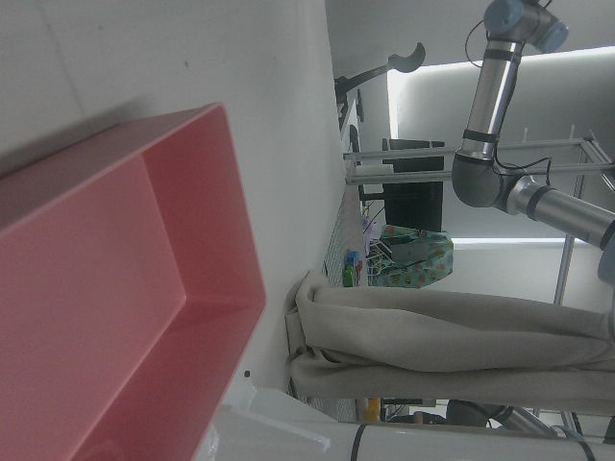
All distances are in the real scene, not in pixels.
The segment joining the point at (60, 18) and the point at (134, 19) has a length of 11 cm.
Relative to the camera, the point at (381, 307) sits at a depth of 94 cm.
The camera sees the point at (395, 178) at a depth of 165 cm.
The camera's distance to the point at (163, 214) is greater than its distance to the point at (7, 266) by 18 cm.
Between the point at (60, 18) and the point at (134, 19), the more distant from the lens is the point at (134, 19).
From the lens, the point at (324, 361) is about 91 cm away.
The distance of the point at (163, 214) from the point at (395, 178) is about 127 cm.
